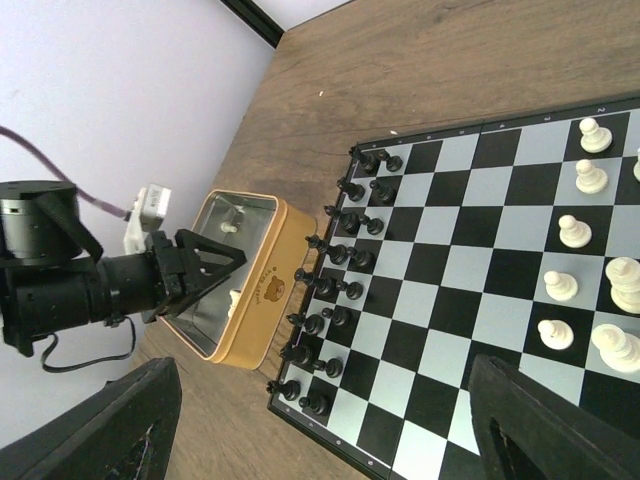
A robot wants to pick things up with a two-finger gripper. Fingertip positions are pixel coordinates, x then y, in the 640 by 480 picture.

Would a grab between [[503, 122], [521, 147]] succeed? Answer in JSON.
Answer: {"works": false, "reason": "misses"}

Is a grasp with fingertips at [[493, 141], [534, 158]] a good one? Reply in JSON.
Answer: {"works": false, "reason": "misses"}

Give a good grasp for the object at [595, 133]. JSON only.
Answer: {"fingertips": [[569, 118], [629, 159]]}

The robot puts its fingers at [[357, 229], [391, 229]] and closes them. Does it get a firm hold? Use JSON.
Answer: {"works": true}

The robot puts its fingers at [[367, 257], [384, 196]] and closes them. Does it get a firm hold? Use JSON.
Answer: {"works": false, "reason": "blocked"}

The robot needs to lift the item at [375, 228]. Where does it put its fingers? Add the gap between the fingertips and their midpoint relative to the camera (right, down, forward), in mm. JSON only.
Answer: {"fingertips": [[366, 210], [384, 244]], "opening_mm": 45, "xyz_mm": [50, -12, 342]}

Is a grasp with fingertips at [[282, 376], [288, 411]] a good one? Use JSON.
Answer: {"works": true}

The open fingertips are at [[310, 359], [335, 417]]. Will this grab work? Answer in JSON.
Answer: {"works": false, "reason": "misses"}

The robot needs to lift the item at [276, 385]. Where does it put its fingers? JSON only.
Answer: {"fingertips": [[279, 366], [297, 422]]}

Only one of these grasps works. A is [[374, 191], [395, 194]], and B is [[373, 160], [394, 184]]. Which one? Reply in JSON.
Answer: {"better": "A", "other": "slips"}

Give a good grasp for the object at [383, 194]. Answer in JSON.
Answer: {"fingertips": [[372, 193], [398, 192]]}

